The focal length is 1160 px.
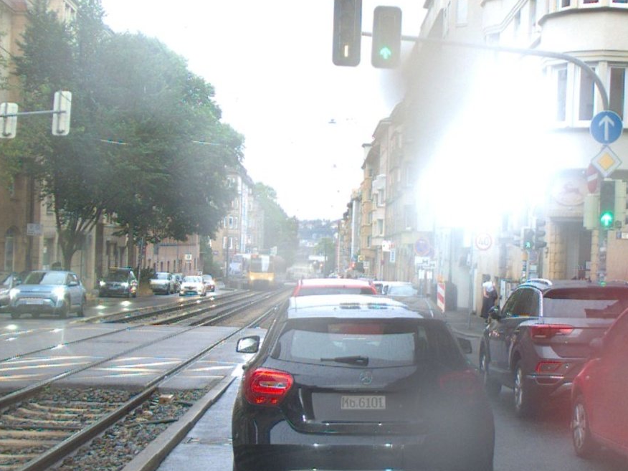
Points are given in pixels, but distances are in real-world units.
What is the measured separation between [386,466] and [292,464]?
59 cm

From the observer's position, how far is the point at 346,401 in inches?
287

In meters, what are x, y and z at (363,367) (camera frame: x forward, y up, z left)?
(7.29, -0.80, -0.31)

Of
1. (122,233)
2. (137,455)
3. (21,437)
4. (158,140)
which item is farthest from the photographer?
(122,233)

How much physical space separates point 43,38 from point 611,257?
1278 inches

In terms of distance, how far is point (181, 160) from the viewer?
58739 millimetres

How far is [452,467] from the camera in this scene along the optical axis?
7233 millimetres

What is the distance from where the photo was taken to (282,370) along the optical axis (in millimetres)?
7401

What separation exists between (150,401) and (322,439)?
27.0 ft

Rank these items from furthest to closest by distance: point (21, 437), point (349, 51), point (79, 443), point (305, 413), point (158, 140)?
point (158, 140) → point (349, 51) → point (21, 437) → point (79, 443) → point (305, 413)

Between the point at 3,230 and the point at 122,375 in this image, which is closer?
the point at 122,375

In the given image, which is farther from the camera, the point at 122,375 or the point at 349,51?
the point at 349,51

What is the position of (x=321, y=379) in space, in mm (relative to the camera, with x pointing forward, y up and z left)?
(7289, -867, -48)

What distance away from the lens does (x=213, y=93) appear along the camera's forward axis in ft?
259

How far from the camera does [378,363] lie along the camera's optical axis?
7292mm

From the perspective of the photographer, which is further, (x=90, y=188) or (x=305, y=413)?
(x=90, y=188)

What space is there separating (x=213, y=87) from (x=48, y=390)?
214ft

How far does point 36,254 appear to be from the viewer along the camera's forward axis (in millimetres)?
66541

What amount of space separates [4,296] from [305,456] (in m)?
37.5

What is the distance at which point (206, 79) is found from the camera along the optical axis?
262 feet

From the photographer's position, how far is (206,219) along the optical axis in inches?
3113

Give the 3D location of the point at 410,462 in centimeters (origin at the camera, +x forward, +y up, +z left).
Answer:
(720, -135, -61)

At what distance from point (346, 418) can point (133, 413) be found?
7050mm
